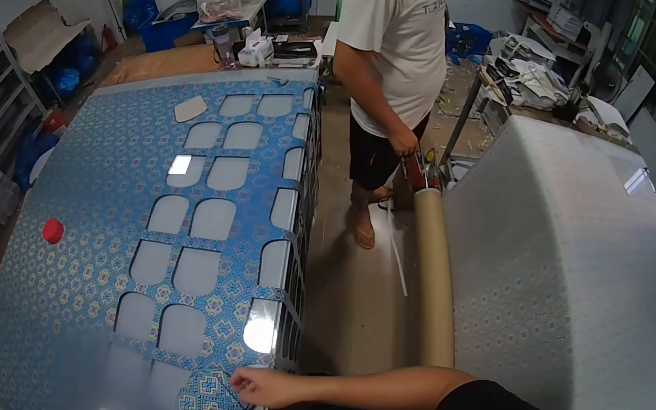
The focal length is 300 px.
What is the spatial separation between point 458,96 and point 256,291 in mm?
2422

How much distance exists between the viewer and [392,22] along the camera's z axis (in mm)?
671

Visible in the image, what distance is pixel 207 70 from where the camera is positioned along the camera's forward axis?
1.150 meters

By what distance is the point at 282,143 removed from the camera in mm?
894

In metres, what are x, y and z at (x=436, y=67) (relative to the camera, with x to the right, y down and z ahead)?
(0.354, -0.436, 0.838)

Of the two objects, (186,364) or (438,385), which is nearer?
(438,385)

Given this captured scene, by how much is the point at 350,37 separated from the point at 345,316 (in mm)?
1324

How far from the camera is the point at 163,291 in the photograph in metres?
0.648

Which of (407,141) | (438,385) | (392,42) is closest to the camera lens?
(438,385)

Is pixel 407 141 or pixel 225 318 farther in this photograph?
pixel 407 141

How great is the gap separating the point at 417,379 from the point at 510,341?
0.766 meters

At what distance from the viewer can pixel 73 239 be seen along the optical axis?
71.2cm

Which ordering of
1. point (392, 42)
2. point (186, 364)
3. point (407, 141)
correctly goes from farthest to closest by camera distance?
1. point (407, 141)
2. point (392, 42)
3. point (186, 364)

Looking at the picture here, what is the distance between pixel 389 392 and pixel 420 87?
843mm

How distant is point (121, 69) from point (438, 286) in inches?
80.60

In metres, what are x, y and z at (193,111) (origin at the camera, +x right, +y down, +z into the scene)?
(-0.487, -0.345, 0.972)

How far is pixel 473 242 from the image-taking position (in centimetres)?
122.3

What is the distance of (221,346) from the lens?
0.591 metres

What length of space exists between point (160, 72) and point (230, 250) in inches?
39.62

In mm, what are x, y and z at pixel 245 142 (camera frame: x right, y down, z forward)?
(-256, -197, 895)

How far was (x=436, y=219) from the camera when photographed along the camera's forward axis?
4.847 ft

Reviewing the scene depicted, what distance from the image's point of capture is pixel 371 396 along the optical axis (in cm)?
37.4
